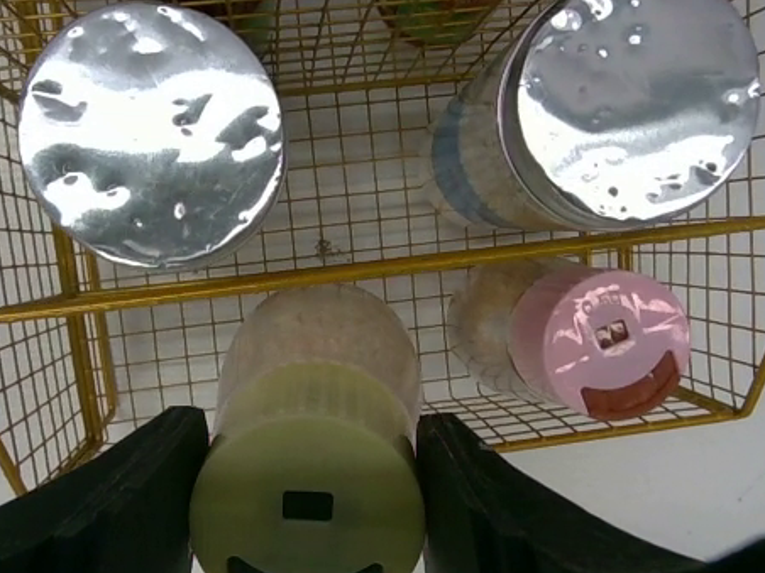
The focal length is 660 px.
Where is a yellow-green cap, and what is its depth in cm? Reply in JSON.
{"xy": [308, 516], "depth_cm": 12.6}
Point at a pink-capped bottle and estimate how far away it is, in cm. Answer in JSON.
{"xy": [598, 340], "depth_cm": 19.9}
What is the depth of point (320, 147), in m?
0.321
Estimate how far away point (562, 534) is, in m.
0.078
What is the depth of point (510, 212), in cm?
19.7
